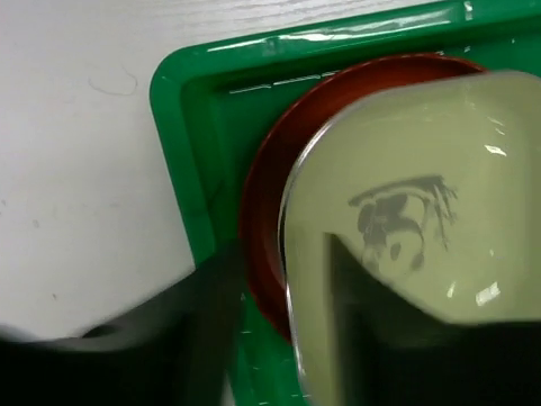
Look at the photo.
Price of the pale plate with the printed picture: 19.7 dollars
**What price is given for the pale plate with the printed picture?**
The pale plate is priced at 19.7 dollars.

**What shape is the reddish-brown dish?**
Round

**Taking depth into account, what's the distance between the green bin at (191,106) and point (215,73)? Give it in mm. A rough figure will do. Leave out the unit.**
22

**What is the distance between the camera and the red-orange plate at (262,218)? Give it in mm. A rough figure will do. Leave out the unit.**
211

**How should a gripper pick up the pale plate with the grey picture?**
Gently, by its rim

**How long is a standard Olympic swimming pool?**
50 metres

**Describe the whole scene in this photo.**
A green tray sits on a pale surface and holds a reddish-brown round dish with a pale yellow-green plate on top of it. The upper plate has a faded grey picture on it. Dark, blurry gripper parts show along the bottom edge.

